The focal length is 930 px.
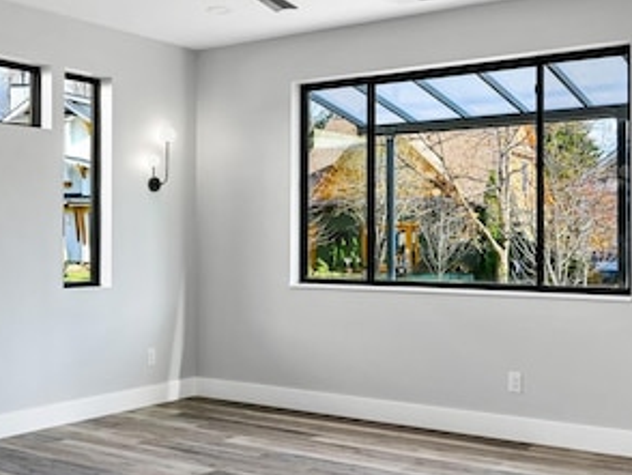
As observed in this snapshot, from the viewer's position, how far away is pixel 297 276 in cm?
664

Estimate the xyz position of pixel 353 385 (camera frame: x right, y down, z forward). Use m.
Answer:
(0.25, 0.99, 6.30)

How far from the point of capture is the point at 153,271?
21.9 ft

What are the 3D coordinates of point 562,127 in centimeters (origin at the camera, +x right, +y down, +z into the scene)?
(147, -66, 563)

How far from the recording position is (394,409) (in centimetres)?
611

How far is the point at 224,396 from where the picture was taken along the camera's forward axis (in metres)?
6.90

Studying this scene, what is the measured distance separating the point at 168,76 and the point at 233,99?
0.50 m

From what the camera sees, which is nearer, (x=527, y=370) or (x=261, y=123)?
(x=527, y=370)

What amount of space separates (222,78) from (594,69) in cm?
272

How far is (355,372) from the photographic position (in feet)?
20.6

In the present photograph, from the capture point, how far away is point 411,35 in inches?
237

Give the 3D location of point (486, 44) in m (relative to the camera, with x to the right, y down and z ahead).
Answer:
(1.05, -1.19, 5.74)

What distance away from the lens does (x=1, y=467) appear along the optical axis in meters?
4.88

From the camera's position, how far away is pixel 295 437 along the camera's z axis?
5.68 m

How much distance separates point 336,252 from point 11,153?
2.30 m

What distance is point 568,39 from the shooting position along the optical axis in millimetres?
5435

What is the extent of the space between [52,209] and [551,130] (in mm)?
3140

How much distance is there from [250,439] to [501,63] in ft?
9.10

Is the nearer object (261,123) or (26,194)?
(26,194)

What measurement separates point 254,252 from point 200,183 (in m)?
0.72

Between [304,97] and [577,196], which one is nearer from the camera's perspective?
[577,196]
